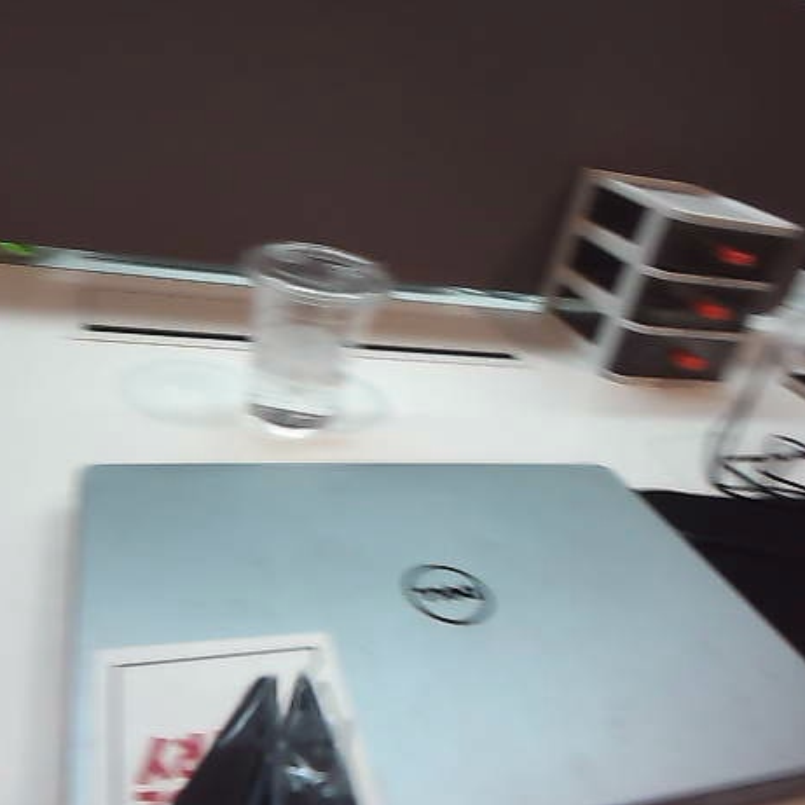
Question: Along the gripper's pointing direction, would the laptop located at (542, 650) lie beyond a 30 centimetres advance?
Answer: No.

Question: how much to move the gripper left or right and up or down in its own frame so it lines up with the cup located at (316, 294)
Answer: 2.0 centimetres left and 9.3 centimetres down.

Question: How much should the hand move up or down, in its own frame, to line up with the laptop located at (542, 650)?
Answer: 18.4 centimetres down.

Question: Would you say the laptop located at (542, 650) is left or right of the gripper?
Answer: Right.

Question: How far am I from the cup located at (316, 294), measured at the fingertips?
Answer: 37.5 centimetres.

